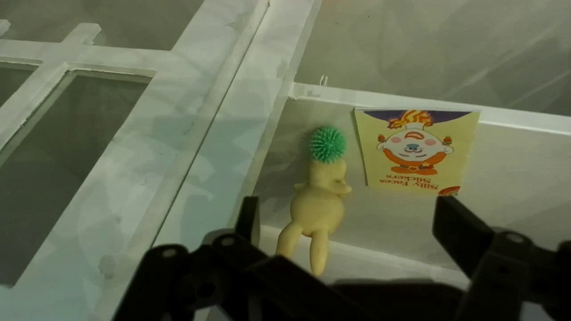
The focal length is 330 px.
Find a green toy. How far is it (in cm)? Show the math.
Pixel: (328, 144)
Endpoints: (308, 144), (346, 144)
Size in the image = 346 − 308 = 38 px
Physical size ≈ 3.8 cm
Distance = focal length × physical size ÷ size in the image = 330 × 3.8 ÷ 38 = 33.0 cm
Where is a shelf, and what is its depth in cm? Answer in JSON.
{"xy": [513, 187], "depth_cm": 34.1}
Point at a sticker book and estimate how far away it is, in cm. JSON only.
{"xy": [415, 150], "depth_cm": 33.6}
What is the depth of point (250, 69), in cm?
28.9
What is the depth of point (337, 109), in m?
0.324
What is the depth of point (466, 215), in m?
0.134
